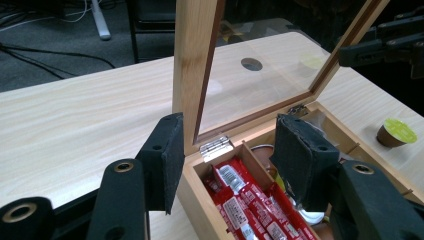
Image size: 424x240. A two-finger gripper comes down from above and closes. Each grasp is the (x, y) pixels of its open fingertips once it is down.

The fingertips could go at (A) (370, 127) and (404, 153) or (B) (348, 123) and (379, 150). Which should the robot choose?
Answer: A

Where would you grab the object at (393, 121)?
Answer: [[370, 124], [408, 154]]

